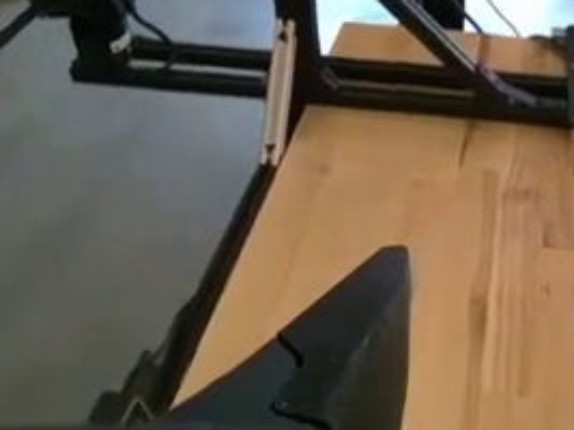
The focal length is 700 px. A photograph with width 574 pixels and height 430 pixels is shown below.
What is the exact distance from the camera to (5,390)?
1629mm

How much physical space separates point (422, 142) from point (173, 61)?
33.5 cm

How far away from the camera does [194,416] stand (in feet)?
0.21

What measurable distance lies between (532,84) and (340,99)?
227 millimetres

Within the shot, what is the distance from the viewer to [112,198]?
79.48 inches

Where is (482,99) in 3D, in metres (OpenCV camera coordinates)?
(0.219, -0.129, 0.752)

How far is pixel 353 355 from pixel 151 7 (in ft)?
9.59

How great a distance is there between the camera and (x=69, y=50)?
2.62m

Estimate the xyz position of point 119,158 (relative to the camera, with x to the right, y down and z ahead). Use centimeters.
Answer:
(-46.6, -17.0, 214.8)

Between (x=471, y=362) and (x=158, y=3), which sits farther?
(x=158, y=3)

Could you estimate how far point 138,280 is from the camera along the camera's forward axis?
1797 millimetres

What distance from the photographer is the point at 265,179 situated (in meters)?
0.74

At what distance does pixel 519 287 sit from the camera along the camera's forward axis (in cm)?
59.7

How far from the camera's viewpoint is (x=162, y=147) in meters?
2.16

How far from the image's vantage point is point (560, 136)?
0.73 meters

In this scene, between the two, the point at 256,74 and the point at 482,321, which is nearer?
the point at 482,321

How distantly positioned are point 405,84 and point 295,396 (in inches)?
30.62

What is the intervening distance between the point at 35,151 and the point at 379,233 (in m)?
1.75

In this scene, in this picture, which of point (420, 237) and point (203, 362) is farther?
point (420, 237)

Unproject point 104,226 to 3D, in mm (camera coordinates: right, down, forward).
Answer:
(-454, 25, 1947)

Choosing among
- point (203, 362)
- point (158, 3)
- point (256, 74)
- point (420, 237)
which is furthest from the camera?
point (158, 3)

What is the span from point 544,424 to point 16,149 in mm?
2005

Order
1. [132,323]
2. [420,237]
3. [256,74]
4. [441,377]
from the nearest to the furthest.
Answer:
[441,377]
[420,237]
[256,74]
[132,323]
